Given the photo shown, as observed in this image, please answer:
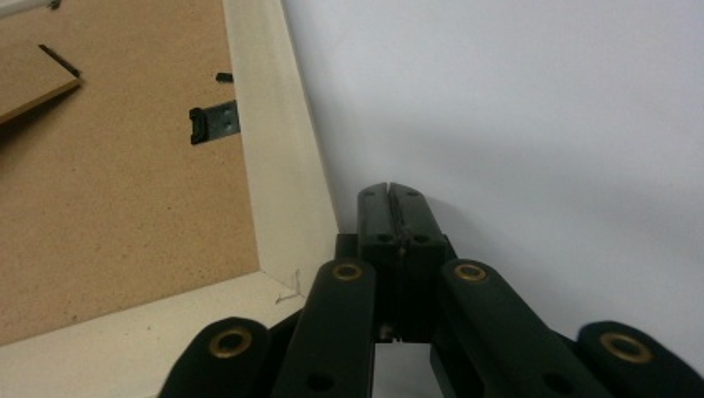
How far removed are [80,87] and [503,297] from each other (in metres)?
0.237

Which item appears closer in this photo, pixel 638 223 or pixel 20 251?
pixel 638 223

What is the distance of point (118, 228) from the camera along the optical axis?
0.164 meters

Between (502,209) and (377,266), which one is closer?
(377,266)

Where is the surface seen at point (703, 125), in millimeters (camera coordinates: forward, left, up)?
(118, -115, 24)

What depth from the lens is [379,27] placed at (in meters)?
0.158

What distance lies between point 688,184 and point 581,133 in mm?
33

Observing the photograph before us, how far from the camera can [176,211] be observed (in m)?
0.163

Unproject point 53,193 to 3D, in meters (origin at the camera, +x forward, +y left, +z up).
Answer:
(0.175, 0.146, 0.003)

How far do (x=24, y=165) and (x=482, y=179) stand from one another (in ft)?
0.725

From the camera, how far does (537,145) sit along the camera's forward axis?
12.4cm

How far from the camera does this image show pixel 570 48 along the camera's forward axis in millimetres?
138

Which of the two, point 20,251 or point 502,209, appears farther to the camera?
point 20,251

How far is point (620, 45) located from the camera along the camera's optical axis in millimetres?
135

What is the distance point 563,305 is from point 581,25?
11.1 centimetres

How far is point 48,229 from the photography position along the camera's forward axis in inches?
6.62

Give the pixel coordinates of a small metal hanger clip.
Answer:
(215, 121)

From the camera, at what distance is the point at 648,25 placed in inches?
5.41
